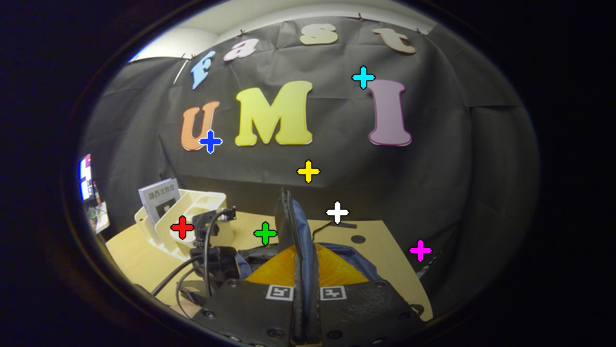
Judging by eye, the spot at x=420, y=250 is 570 mm from the camera.
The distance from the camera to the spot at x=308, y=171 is 599 mm.
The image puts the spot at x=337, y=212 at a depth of 648 mm.
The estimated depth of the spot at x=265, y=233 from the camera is 576 mm.
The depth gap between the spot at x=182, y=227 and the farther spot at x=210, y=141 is 344 mm.
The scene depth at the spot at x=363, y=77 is 450 mm.
